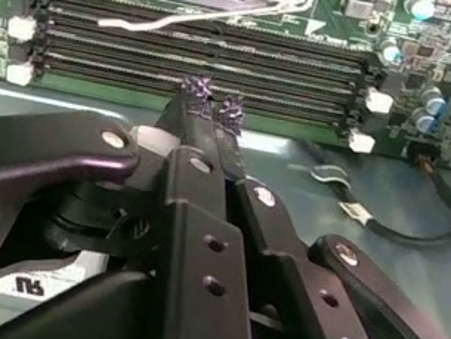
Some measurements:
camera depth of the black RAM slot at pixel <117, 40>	24.8 centimeters
